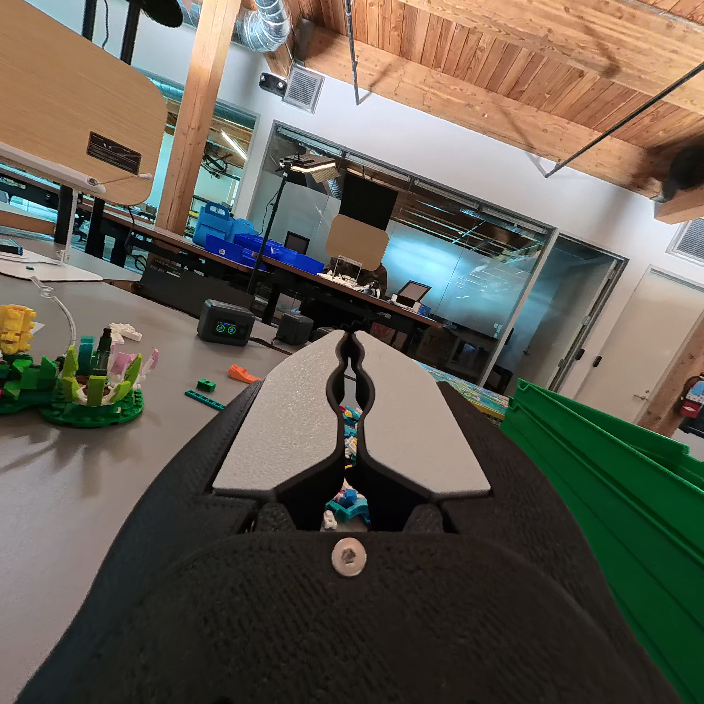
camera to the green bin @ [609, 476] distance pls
~20.4 cm

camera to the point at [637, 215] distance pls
~349.8 cm

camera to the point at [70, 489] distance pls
~16.6 cm

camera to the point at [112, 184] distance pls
~51.5 cm

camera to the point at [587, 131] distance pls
~331.1 cm

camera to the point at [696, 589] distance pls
~13.5 cm

